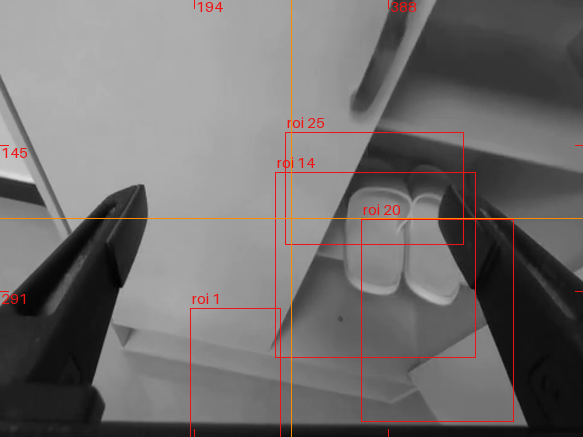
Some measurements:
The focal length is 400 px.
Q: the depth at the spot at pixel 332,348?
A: 22.3 inches
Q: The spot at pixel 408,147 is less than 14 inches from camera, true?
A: nope
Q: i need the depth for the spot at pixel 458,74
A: 13.8 inches
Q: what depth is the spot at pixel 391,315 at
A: 24.0 inches
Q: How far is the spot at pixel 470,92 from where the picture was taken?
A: 13.4 inches
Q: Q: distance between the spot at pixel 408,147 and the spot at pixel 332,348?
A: 11.7 inches
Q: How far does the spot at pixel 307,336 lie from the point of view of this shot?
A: 22.5 inches
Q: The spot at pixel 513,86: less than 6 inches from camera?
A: nope
